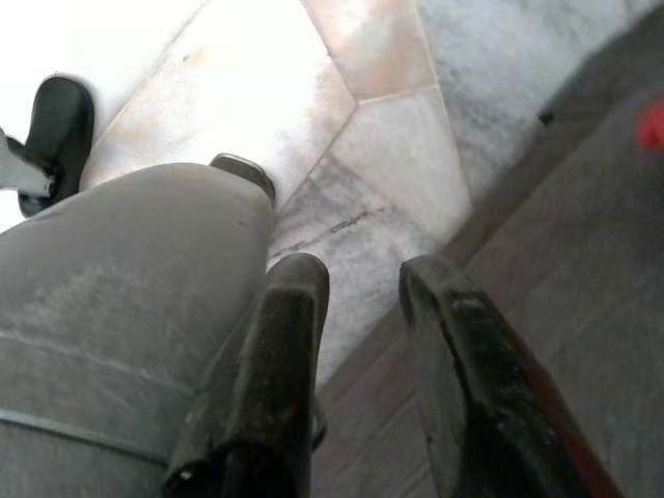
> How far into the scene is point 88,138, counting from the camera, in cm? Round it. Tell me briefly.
From the lens, point 88,138 is about 55 cm away.
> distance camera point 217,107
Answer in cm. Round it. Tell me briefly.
The depth of point 217,107 is 56 cm.
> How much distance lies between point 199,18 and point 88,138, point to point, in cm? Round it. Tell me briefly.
The distance separating point 199,18 and point 88,138 is roughly 21 cm.
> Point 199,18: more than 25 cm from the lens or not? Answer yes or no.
Yes
